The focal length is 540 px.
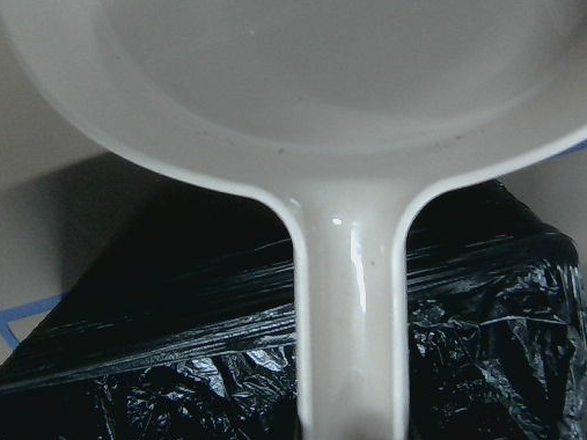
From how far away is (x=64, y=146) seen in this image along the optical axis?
0.325 meters

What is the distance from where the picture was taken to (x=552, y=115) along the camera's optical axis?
16.6 centimetres

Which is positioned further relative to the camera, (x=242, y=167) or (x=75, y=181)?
(x=75, y=181)

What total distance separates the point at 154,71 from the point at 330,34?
0.210 ft

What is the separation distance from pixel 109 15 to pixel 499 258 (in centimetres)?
18.4

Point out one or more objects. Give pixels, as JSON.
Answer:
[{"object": "black-lined bin", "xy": [287, 401]}]

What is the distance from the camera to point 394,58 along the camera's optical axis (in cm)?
19.1

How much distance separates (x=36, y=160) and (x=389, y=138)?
0.234m

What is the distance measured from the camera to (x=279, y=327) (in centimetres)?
25.2

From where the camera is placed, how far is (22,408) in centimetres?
28.2

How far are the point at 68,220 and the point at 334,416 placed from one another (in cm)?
26.6

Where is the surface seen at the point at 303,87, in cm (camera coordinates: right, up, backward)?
(0.4, 4.8, -19.6)

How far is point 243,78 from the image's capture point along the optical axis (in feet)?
0.648

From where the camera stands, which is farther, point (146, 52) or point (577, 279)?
point (577, 279)

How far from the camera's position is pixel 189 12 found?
0.646 feet

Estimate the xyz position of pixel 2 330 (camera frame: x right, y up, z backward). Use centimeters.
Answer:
(-20.6, -7.9, -38.5)

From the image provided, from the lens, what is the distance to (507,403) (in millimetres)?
293

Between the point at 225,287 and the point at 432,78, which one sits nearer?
the point at 432,78
